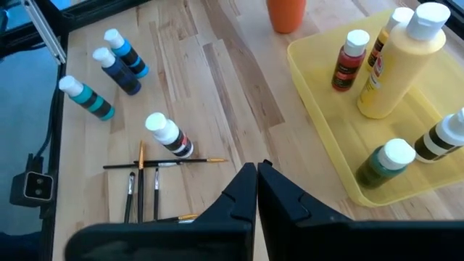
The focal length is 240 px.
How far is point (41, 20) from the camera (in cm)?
52.6
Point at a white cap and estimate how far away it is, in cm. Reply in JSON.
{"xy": [432, 13], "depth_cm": 21.3}
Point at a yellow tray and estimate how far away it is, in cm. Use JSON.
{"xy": [353, 134], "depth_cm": 34.6}
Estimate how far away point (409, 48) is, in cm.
23.3
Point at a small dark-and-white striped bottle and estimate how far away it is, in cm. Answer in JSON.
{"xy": [442, 141], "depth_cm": 26.0}
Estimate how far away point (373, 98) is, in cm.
31.5
